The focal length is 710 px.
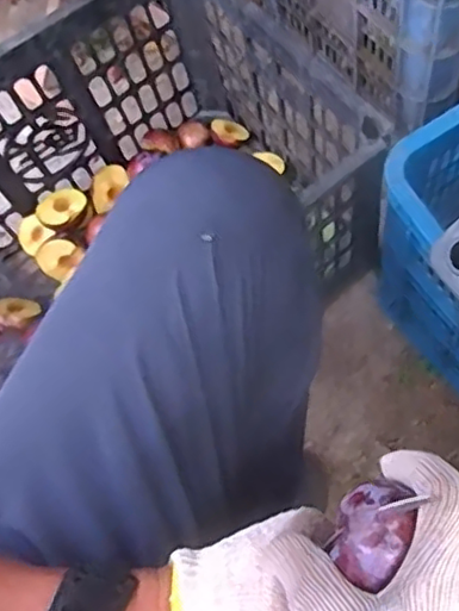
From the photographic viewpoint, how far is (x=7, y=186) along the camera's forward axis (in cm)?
88.0

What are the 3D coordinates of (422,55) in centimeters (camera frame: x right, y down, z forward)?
(22.6, -29.3, 79.3)

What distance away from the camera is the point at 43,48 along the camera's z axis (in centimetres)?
75.8

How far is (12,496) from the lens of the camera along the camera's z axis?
0.46 metres

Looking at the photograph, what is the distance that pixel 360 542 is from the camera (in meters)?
0.33

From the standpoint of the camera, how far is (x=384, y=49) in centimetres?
85.6

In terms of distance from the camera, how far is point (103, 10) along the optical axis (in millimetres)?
771

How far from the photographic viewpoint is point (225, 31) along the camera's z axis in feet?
2.70

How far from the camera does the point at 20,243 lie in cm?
92.8

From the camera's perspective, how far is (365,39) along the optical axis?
0.87 m
